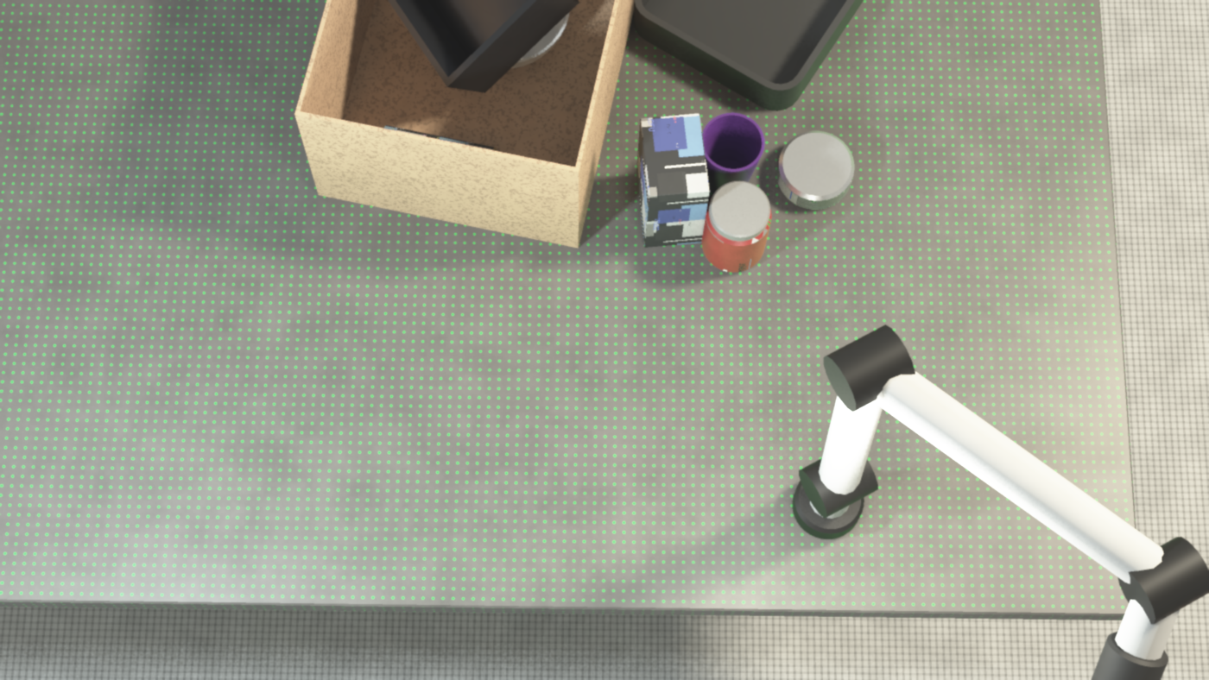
From where the picture was taken, pixel column 1060, row 471 is about 2.37m away.
Going straight from the jar at column 736, row 226 to pixel column 1060, row 471 covers 0.44m.
Measured from the camera, the box at column 672, row 179 is 2.31m away.
The distance of the cup at column 731, row 148 from the can at column 815, row 170 is about 0.10m.
Measured from the camera, the jar at column 736, row 226 is 2.34m away.
The camera is separated from the cup at column 731, row 148 by 2.45m.
Relative to the camera, pixel column 441, row 124 sits at a depth of 2.49m.
